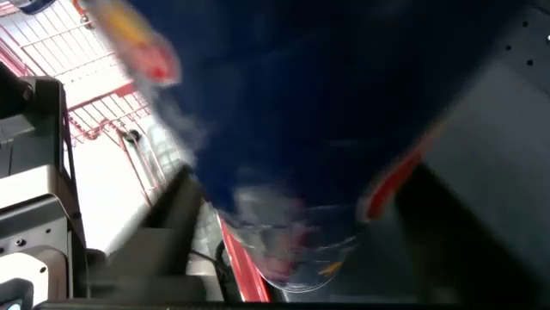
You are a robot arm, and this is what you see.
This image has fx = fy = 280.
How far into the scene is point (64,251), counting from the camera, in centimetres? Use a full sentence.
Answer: The depth of point (64,251) is 36.4 centimetres.
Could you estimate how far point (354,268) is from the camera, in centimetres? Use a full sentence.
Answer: Measured from the camera, point (354,268) is 18.9 centimetres away.
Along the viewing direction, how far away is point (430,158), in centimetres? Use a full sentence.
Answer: In camera coordinates, point (430,158) has a depth of 23.4 centimetres.
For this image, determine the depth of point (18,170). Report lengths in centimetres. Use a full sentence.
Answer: Point (18,170) is at a depth of 39.2 centimetres.
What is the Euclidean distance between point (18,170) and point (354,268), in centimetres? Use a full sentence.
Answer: The vector from point (18,170) to point (354,268) has a length of 46.0 centimetres.
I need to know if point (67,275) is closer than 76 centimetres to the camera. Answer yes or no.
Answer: Yes.
